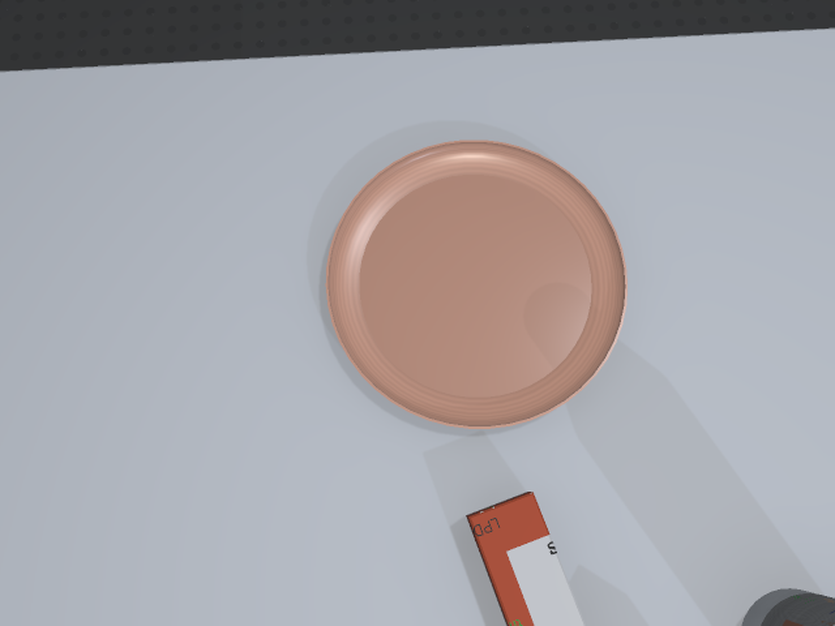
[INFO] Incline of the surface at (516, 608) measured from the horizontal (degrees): 0°
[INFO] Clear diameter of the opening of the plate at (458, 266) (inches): 5 inches
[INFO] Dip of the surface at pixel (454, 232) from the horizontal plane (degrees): 0°
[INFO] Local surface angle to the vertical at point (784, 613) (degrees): 0°
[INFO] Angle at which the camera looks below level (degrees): 76°
